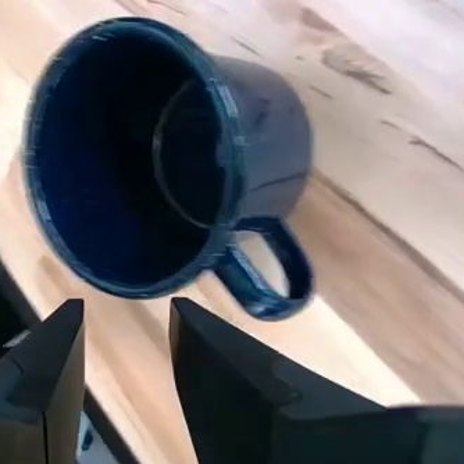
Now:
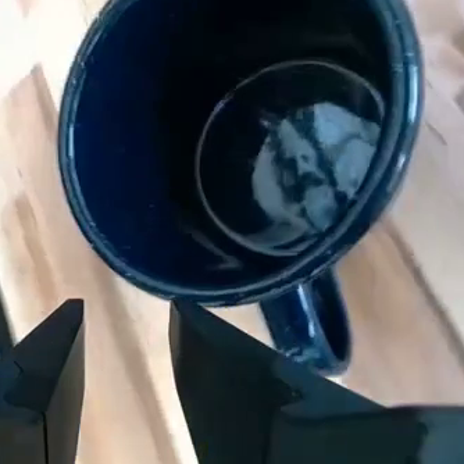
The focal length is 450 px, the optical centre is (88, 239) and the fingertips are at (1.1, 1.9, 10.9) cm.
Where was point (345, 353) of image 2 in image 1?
[308, 290]
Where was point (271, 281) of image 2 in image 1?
[201, 252]
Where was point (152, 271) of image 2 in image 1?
[132, 280]
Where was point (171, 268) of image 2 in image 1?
[149, 271]
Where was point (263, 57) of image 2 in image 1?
[164, 91]
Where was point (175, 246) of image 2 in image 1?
[153, 251]
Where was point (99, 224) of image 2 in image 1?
[82, 260]
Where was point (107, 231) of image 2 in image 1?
[90, 263]
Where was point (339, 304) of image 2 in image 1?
[298, 249]
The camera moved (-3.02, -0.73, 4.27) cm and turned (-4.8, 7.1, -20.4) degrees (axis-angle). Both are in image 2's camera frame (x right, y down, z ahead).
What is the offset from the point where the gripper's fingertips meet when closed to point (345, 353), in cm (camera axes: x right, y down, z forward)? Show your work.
Same point in image 1: (308, 290)
Lens distortion: small
With the camera's turn undone = (308, 290) rotated by (4.8, -7.1, 20.4) degrees = (219, 311)
Parallax in x = 219 − 345 = -126 px
Pixels from centre = 219 − 88 = 131 px
Depth = (focal length × move right − pixels from centre × move ahead) / parallax = (450 × (-3.02) − 131 × 4.27) / (-126) = (-1359 − 559.37) / (-126) = -1918.37 / (-126) = 15.2 cm
Right of the camera = (x − centre x) × depth / focal length = (345 − 88) × 15.2 / 450 = 8.7 cm
Down from the camera = (y − centre y) × depth / focal length = (353 − 239) × 15.2 / 450 = 3.9 cm
From the fingertips = (right, down, depth) − fingertips = (8.7, 3.9, 15.2) − (1.1, 1.9, 10.9) = (7.6, 2.0, 4.3) cm
Between the fingers? no
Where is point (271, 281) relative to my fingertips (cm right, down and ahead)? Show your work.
Same point in image 1: (201, 252)
Lens distortion: small
With the camera's turn undone = (201, 252) rotated by (4.8, -7.1, 20.4) degrees = (139, 243)
Parallax in x = 139 − 271 = -132 px
Pixels from centre = 139 − 88 = 51 px
Depth = (focal length × move right − pixels from centre × move ahead) / parallax = (450 × (-3.02) − 51 × 4.27) / (-132) = (-1359 − 217.77) / (-132) = -1576.77 / (-132) = 11.9 cm
Right of the camera = (x − centre x) × depth / focal length = (271 − 88) × 11.9 / 450 = 4.8 cm
Down from the camera = (y − centre y) × depth / focal length = (281 − 239) × 11.9 / 450 = 1.1 cm
From the fingertips = (right, down, depth) − fingertips = (4.8, 1.1, 11.9) − (1.1, 1.9, 10.9) = (3.7, -0.8, 1.0) cm
Between the fingers? maybe
